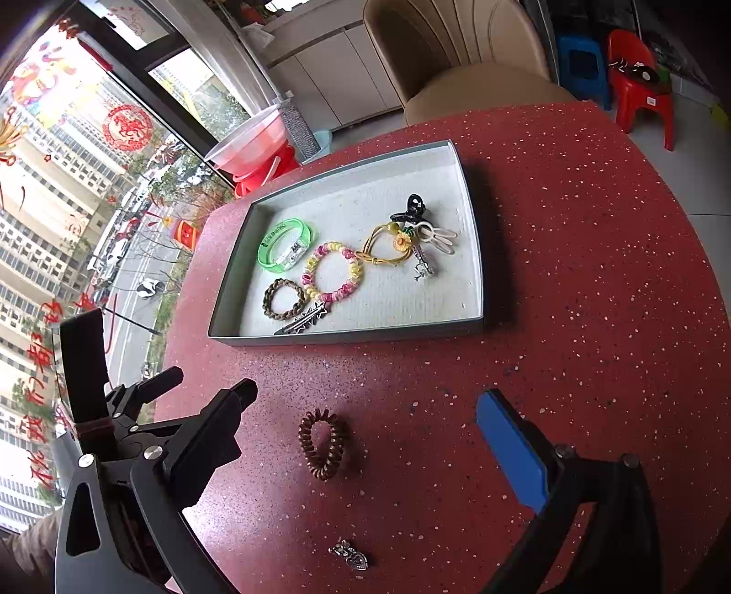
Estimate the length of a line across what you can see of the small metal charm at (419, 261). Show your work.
Actual size ≈ 3.1 cm
Endpoints: (414, 245), (425, 277)
Apparent size = √((425 − 414)² + (277 − 245)²) = 34 px
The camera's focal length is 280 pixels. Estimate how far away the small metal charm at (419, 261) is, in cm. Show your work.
Depth = focal length × actual size ÷ apparent size = 280 × 3.1 ÷ 34 = 25.5 cm
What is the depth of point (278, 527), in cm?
20.5
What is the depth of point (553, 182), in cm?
21.9
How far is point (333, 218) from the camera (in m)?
0.33
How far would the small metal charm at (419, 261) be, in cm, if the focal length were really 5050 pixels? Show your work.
Depth = focal length × actual size ÷ apparent size = 5050 × 3.1 ÷ 34 = 460.4 cm
